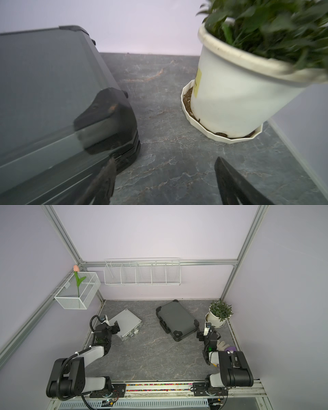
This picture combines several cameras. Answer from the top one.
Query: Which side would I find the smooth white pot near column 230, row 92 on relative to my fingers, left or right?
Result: Right.
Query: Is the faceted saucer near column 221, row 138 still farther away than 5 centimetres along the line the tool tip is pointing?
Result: Yes.
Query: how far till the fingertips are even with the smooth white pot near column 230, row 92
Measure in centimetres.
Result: 7.4 centimetres.
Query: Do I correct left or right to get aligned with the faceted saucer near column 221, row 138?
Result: Right.
